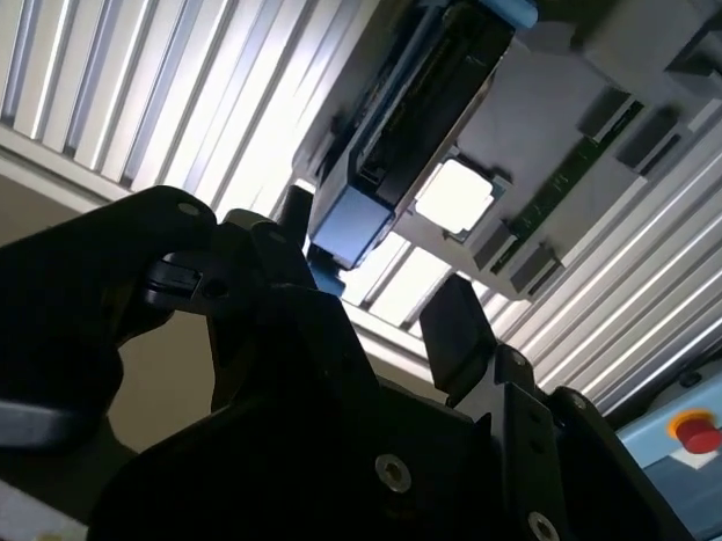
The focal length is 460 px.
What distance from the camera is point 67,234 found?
3.10 inches

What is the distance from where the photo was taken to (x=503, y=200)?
0.32 meters

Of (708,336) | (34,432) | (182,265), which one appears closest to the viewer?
(34,432)

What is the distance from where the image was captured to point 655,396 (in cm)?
42.1

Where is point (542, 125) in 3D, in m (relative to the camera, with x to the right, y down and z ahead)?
(0.117, -0.093, 0.293)

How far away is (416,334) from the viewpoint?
384 millimetres

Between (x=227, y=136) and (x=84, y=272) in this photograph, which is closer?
(x=84, y=272)

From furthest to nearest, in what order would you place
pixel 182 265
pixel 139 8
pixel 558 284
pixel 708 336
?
pixel 708 336, pixel 558 284, pixel 139 8, pixel 182 265

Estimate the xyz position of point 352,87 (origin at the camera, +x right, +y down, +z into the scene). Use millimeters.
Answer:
(-5, -114, 285)

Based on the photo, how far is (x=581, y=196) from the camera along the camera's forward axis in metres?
0.32

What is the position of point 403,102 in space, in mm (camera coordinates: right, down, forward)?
(14, -55, 150)

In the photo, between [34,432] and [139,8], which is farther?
[139,8]

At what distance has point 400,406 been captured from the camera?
83 millimetres

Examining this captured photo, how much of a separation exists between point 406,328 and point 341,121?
0.18 m

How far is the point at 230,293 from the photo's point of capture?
9.8 centimetres

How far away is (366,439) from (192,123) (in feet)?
0.94

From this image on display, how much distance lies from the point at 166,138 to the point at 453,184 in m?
0.19

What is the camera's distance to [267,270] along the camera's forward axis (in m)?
0.10

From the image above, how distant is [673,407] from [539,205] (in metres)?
0.22

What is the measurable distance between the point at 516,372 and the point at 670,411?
353 millimetres

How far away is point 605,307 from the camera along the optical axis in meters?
0.37

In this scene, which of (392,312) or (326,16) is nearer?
(326,16)

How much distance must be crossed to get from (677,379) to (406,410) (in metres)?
0.43
